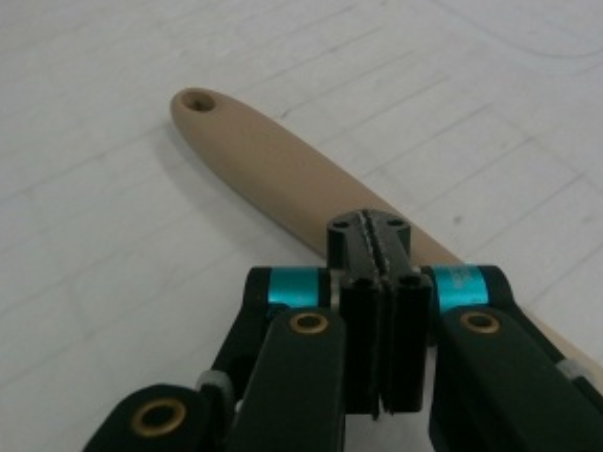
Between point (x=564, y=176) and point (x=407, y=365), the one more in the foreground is point (x=407, y=365).
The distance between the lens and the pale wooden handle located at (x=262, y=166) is 0.124m.
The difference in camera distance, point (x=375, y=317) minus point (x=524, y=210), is -0.057m.
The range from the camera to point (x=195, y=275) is 0.124m.
